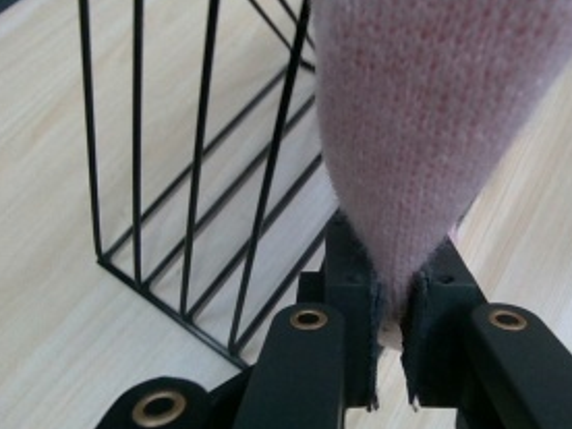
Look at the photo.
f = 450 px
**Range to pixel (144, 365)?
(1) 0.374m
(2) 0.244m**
2

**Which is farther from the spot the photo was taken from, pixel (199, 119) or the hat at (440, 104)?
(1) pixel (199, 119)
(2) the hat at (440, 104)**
1

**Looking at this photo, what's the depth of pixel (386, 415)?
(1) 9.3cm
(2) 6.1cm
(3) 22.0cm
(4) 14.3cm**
3

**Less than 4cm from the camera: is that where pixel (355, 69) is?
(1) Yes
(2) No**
2

